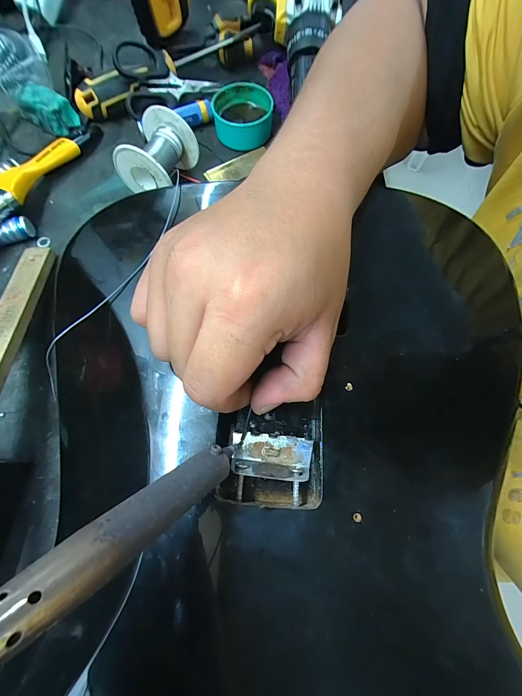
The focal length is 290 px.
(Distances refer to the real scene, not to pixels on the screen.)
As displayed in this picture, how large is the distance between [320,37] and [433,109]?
0.134 m

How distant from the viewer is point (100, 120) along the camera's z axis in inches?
12.11

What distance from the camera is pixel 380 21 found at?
21.1 centimetres

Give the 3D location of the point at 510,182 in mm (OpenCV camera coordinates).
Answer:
(192, -127, 223)

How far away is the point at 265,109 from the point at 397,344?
0.307 m

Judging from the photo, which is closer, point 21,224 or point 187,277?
point 187,277

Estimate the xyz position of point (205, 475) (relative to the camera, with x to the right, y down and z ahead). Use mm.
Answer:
(-24, 54, 123)

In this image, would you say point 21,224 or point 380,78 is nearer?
point 380,78

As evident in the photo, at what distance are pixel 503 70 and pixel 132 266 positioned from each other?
0.300 meters

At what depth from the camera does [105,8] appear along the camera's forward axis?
0.397m

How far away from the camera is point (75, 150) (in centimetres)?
28.3

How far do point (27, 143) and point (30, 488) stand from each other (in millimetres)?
334

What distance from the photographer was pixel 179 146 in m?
0.262

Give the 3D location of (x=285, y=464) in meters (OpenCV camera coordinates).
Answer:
(0.014, 0.064, 0.159)

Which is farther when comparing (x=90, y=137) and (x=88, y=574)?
(x=90, y=137)

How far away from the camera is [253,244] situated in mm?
113

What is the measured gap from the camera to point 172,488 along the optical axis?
4.27 inches

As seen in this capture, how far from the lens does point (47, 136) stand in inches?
11.97

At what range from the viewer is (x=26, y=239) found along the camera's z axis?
0.255 meters

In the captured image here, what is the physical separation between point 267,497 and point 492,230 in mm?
288

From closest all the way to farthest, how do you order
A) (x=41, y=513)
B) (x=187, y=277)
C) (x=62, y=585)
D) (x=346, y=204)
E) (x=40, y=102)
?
1. (x=62, y=585)
2. (x=187, y=277)
3. (x=346, y=204)
4. (x=41, y=513)
5. (x=40, y=102)

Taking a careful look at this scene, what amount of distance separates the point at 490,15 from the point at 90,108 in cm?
34.4

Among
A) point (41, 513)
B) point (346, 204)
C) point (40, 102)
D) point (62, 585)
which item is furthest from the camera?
point (40, 102)
